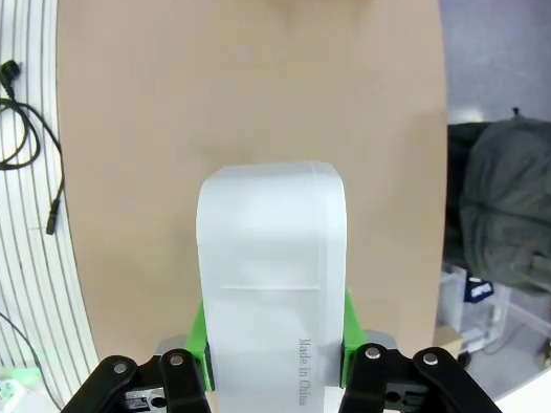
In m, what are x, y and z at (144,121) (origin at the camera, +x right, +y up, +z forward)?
(-0.178, 0.116, 0.491)

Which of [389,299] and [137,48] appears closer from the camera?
[137,48]

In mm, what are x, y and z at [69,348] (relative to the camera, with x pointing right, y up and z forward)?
(-412, -286, 656)

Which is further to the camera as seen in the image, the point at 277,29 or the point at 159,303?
the point at 159,303

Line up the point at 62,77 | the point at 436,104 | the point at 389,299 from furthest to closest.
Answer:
1. the point at 389,299
2. the point at 436,104
3. the point at 62,77

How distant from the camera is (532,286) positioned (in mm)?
614

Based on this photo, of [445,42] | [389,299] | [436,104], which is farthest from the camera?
[445,42]

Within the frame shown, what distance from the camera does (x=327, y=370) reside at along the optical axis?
119mm

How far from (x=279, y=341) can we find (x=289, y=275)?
0.02 metres

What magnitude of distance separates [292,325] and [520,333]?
2.64 metres

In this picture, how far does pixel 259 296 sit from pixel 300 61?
0.48 meters

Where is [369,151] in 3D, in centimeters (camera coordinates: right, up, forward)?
(14.3, 8.4, 56.9)

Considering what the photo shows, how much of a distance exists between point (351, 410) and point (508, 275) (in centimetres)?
71.1

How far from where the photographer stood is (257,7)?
1.617 feet

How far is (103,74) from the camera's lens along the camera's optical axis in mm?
466

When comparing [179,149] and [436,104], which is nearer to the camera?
[179,149]

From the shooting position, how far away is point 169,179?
514 millimetres

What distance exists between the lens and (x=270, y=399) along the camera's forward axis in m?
0.12

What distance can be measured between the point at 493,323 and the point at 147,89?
2.14 meters

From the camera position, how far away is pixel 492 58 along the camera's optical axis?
5.362ft

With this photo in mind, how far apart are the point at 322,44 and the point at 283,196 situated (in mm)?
482

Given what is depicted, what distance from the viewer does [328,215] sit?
0.10 metres

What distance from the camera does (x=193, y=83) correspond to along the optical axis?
19.53 inches
